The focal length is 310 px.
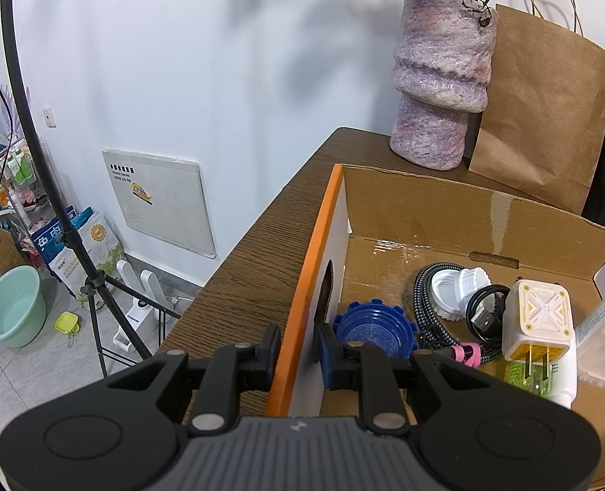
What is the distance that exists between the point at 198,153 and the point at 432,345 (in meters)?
0.67

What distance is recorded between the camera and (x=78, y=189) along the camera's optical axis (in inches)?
41.72

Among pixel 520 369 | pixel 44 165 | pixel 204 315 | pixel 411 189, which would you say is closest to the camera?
pixel 520 369

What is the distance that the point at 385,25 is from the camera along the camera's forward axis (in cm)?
37.9

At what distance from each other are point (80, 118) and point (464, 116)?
3.562ft

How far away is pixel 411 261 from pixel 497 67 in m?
0.32

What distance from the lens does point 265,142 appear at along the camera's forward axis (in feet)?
1.99

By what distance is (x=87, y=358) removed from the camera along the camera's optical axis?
0.90 metres

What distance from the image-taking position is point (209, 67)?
53.5 cm

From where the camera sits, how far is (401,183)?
236 millimetres

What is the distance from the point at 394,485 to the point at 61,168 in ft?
4.92

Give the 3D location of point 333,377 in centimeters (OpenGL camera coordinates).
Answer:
(1.0, -4.2, -9.2)

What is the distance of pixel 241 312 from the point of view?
21.6 cm

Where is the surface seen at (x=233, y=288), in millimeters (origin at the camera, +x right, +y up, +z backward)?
(-53, -33, -232)

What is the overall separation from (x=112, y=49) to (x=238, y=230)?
2.047ft

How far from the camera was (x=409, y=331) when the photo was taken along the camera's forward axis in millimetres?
176

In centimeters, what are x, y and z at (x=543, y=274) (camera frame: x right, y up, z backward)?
(24.8, -2.7, -24.5)

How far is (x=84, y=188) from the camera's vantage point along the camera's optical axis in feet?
3.36

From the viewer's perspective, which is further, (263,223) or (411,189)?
(263,223)

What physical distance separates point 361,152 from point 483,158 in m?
0.18

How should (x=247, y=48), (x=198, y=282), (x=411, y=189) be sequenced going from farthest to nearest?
(x=198, y=282)
(x=247, y=48)
(x=411, y=189)

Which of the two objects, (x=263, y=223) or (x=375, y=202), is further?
(x=263, y=223)

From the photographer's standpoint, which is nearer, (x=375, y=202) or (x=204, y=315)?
(x=204, y=315)
